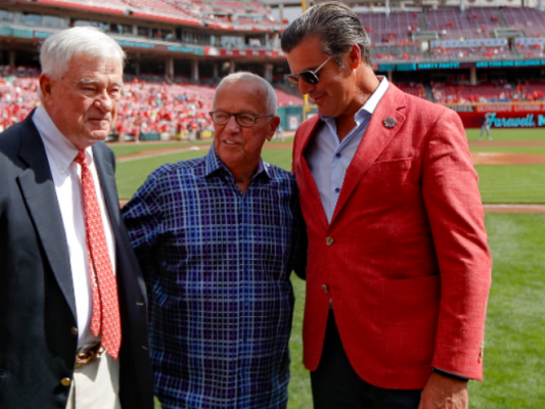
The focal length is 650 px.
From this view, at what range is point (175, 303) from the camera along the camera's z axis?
8.96 feet

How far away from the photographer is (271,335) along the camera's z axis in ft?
9.12

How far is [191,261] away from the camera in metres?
2.69

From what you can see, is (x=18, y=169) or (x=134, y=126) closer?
(x=18, y=169)

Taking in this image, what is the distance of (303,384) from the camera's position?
4993 mm

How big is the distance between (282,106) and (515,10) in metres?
30.2

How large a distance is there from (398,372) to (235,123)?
1184mm

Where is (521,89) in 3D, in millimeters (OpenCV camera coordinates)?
(20119, -9306, 54529)

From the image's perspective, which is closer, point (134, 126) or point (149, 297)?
point (149, 297)

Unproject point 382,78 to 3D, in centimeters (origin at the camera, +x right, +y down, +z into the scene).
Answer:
(44, -50, 264)

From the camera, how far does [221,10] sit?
209 ft

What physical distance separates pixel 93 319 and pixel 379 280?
1064 millimetres

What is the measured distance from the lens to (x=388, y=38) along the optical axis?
60111 millimetres

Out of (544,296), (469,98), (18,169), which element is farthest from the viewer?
(469,98)

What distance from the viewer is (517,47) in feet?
188

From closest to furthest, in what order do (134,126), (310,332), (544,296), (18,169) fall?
1. (18,169)
2. (310,332)
3. (544,296)
4. (134,126)

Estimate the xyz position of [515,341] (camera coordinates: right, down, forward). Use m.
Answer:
(2.10, 1.19, 5.82)

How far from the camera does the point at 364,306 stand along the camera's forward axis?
2.43m

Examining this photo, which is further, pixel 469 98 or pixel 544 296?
pixel 469 98

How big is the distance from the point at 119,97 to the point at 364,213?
1.04 m

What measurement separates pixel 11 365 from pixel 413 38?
60704 mm

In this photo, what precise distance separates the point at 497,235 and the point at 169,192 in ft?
27.1

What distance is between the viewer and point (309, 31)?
2.42 m
